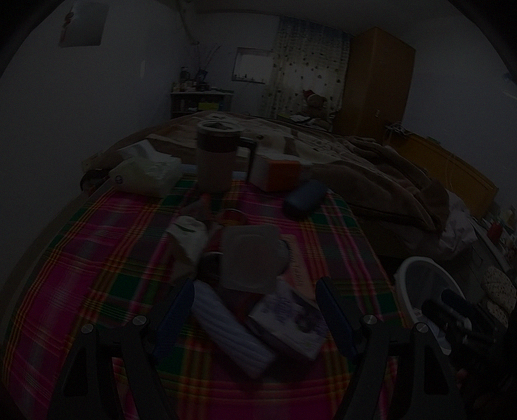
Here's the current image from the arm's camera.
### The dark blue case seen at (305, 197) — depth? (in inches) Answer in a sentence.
In camera coordinates, the dark blue case seen at (305, 197) has a depth of 15.3 inches.

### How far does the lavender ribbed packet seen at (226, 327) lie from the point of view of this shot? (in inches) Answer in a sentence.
The lavender ribbed packet seen at (226, 327) appears at a camera distance of 6.4 inches.

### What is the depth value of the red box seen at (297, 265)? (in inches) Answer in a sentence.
From the viewpoint of this photo, the red box seen at (297, 265) is 10.0 inches away.

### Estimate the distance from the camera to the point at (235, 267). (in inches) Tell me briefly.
The depth of the point at (235, 267) is 7.5 inches.

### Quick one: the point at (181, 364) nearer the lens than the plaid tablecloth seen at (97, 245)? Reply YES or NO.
YES

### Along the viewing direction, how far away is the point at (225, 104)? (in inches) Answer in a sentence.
Along the camera's viewing axis, the point at (225, 104) is 84.4 inches out.

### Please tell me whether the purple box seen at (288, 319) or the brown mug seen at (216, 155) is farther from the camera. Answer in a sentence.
In terms of distance to the camera, between the purple box seen at (288, 319) and the brown mug seen at (216, 155) the larger belongs to the brown mug.

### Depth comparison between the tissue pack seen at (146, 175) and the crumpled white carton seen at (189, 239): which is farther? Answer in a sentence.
Of the tissue pack seen at (146, 175) and the crumpled white carton seen at (189, 239), the one sitting further away is the tissue pack.

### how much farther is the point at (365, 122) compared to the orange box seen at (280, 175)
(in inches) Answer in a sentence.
Seen from the camera, the point at (365, 122) lies further off than the orange box seen at (280, 175) by about 49.6 inches.

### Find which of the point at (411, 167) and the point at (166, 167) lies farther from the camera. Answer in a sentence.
Checking the point at (411, 167) against the point at (166, 167), the farther from the camera turns out to be the point at (411, 167).

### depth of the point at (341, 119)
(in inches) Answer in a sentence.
In this image, the depth of the point at (341, 119) is roughly 83.3 inches.

